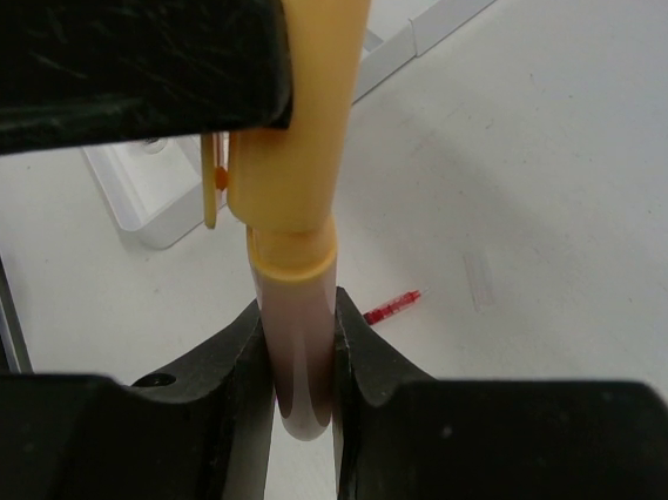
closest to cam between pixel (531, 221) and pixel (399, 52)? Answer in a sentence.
Weighing pixel (531, 221) against pixel (399, 52) for camera distance, the nearer is pixel (531, 221).

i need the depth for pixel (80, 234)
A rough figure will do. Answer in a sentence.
The camera sees pixel (80, 234) at a depth of 0.45 metres.

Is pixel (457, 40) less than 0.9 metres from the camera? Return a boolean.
True

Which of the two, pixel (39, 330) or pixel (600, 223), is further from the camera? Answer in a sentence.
Of pixel (39, 330) and pixel (600, 223), the one with the larger depth is pixel (39, 330).

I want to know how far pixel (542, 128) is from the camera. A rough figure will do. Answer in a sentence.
Pixel (542, 128) is at a depth of 0.36 metres.

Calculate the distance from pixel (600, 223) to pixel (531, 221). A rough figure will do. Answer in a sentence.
Pixel (600, 223) and pixel (531, 221) are 0.04 metres apart.

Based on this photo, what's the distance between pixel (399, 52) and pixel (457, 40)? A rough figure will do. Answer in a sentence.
The real-world distance between pixel (399, 52) and pixel (457, 40) is approximately 0.06 metres.

